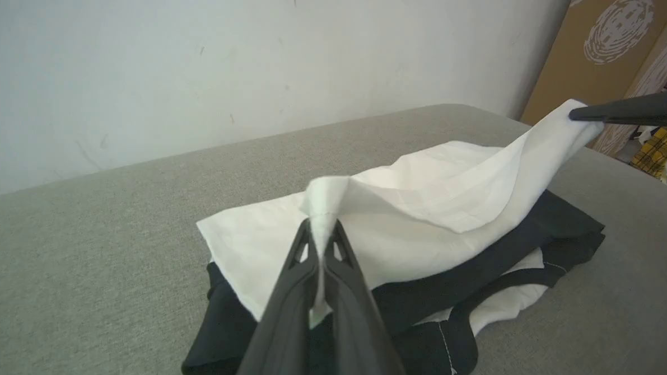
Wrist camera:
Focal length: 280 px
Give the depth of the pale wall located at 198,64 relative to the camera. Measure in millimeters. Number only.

485

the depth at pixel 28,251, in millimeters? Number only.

240

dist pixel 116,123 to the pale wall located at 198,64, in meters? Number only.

0.175

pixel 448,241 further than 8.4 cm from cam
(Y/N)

Y

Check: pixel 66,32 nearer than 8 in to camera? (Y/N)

N

